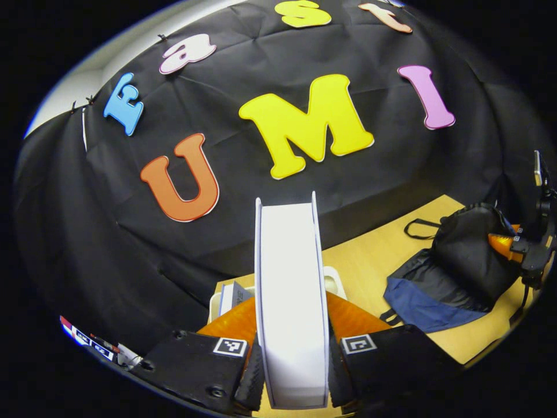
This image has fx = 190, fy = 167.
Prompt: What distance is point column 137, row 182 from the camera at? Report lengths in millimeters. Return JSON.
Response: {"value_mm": 536}

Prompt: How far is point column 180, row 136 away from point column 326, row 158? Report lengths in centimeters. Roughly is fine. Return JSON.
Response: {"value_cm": 45}

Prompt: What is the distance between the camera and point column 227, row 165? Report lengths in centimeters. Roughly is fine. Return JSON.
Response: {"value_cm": 52}

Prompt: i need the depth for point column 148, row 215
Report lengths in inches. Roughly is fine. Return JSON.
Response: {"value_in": 23}

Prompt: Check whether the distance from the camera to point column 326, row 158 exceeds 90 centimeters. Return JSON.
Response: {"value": false}

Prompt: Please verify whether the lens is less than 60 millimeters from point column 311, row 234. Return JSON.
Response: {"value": false}

